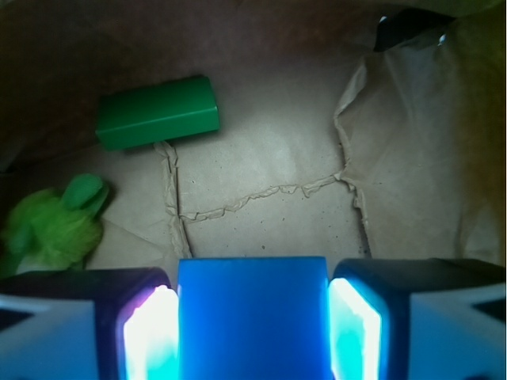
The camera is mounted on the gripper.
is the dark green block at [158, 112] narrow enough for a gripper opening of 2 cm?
no

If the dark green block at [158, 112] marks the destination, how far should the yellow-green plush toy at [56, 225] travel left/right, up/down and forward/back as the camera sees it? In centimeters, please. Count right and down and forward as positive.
(4.9, -5.9, 1.1)

